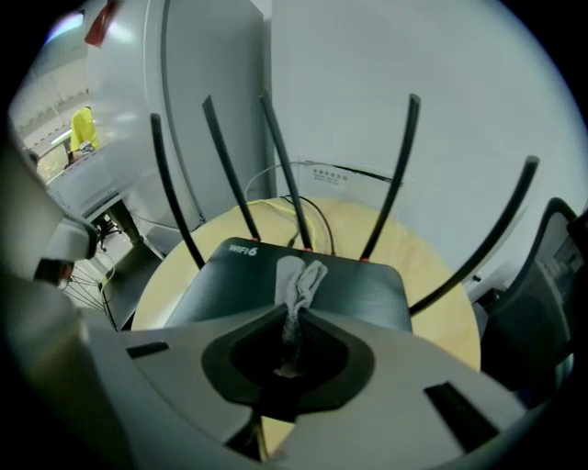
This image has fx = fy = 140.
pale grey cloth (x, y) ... (299,279)
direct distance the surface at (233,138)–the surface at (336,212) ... 42 cm.
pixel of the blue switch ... No blue switch in this image.
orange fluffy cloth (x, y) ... Orange fluffy cloth not visible.
